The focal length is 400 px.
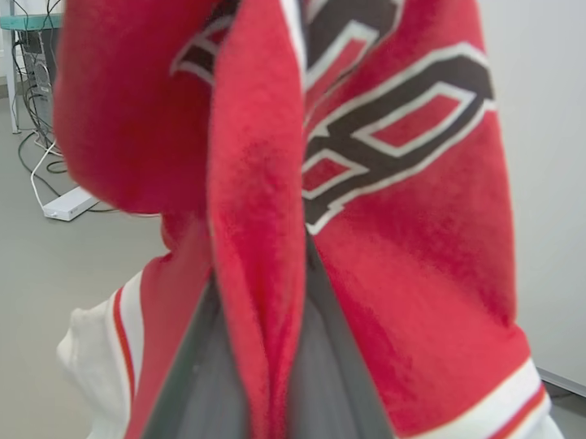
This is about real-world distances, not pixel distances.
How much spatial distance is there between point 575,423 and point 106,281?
960 mm

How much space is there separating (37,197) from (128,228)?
0.378 metres

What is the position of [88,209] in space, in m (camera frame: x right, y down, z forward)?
(-0.630, -0.029, 1.188)

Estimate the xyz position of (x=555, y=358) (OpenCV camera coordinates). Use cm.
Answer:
(41.3, 21.8, 65.1)

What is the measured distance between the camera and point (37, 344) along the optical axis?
754 millimetres

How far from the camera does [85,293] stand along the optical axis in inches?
34.66

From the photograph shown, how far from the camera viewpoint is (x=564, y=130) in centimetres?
51.5

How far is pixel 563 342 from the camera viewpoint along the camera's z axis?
2.079 ft

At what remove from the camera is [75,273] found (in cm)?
93.5

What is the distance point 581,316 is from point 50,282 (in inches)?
40.49

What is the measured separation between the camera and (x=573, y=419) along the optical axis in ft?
2.278

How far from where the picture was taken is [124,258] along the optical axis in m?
0.999

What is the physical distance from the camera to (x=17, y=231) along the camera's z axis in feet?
3.504

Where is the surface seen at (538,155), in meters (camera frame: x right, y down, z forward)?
(0.332, -0.087, 0.542)

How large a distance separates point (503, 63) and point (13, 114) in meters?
2.025

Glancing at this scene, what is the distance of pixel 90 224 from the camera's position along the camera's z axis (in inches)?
44.04
